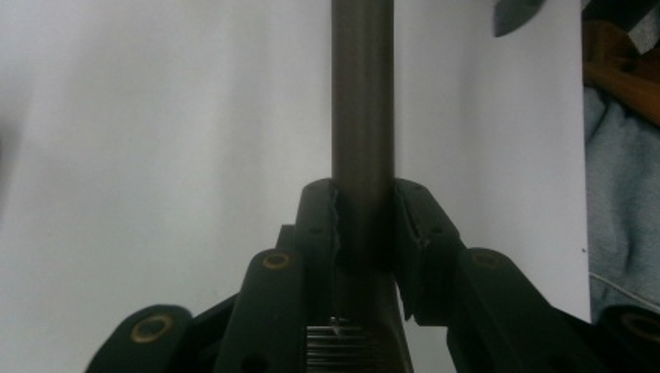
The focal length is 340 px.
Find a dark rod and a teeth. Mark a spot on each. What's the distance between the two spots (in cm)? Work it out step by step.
Dark rod: pixel (363, 17), depth ≈ 7.9 cm
Teeth: pixel (343, 348), depth ≈ 8.0 cm
Difference in the image plane ≈ 7.8 cm
Depth difference = 8.0 − 7.9 = 0.1 cm
Total distance = √(difference in the image plane² + depth difference²) = √(7.8² + 0.1²) = 7.8 cm
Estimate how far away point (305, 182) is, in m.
0.176
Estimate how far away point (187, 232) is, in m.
0.167
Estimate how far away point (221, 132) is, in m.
0.178
